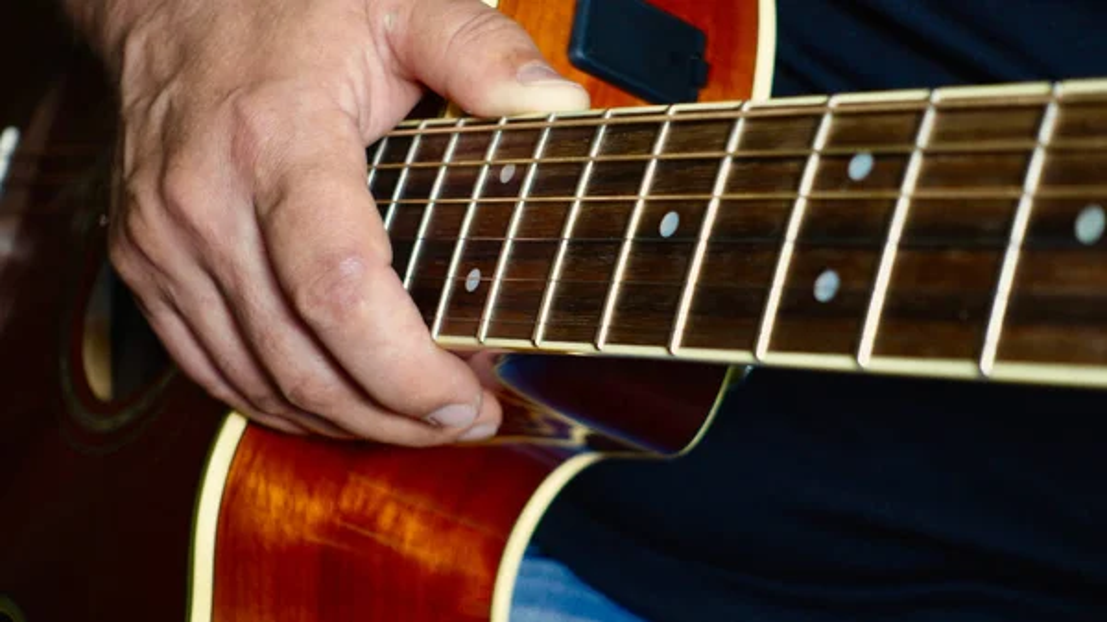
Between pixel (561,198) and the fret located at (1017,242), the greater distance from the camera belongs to pixel (561,198).
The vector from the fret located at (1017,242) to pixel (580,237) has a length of 10.1 centimetres.
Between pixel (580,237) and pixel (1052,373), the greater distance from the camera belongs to pixel (580,237).
